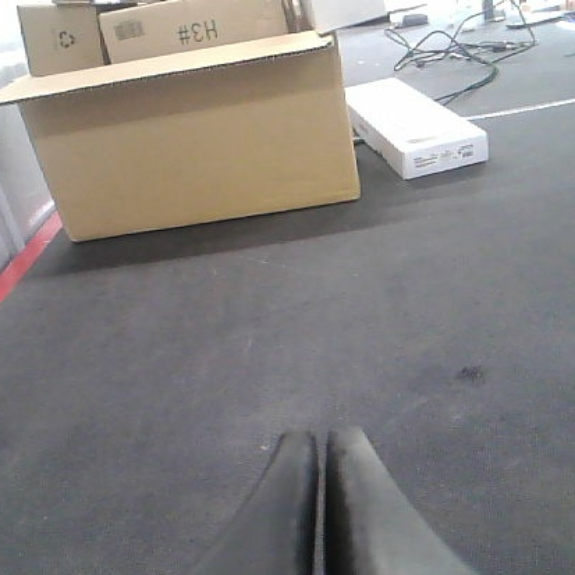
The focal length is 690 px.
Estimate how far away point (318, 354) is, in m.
0.664
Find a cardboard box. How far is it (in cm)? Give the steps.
Pixel: (234, 131)
Endpoints: (40, 160), (346, 113)
Apparent size = √((346 - 40)² + (160 - 113)²) = 310 px
Actual size ≈ 44.0 cm
Distance from the camera = focal length × actual size / apparent size = 690 × 44.0 / 310 = 97.9 cm
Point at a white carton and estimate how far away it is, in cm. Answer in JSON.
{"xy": [423, 139], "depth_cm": 108.7}
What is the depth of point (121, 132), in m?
0.969
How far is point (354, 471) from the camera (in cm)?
10.3
